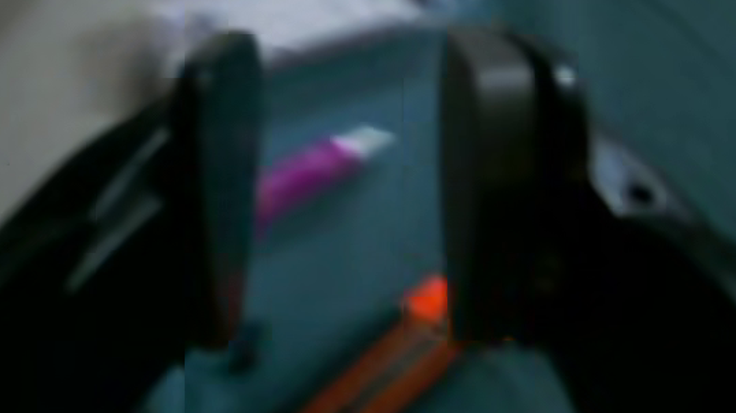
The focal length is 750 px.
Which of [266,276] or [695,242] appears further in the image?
[266,276]

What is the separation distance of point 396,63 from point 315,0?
0.151 feet

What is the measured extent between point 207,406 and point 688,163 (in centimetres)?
22.1

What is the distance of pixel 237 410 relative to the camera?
0.943ft

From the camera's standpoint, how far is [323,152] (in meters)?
0.31

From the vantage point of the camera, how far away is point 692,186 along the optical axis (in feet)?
1.03

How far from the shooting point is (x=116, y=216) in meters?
0.08

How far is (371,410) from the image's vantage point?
0.27 metres

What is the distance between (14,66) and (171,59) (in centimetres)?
8.0

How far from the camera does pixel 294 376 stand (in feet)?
0.96

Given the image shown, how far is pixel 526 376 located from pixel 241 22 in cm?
18.9

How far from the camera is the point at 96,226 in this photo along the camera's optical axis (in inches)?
3.22

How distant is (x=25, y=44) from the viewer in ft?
1.11

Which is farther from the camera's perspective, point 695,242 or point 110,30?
point 110,30

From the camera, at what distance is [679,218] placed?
0.257ft

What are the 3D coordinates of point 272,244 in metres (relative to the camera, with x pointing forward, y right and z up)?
(0.308, -0.039, -0.015)

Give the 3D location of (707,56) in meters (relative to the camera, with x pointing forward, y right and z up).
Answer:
(0.333, 0.155, 0.069)

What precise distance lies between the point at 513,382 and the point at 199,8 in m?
0.20

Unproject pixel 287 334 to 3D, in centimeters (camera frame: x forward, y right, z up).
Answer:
(29.6, -3.1, -4.9)

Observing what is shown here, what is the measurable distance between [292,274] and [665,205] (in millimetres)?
233
